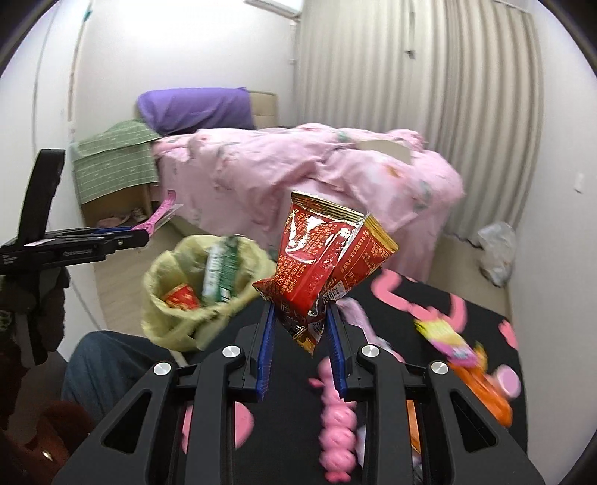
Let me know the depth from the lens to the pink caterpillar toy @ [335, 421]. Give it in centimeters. 18.3 centimeters
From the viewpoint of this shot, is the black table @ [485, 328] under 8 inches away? no
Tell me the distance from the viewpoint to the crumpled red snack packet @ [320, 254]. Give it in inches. 4.3 inches
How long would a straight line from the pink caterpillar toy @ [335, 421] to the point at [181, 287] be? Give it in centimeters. 36.5 centimeters
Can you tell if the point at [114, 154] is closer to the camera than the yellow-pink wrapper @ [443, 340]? no
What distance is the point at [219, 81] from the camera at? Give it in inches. 68.5 inches
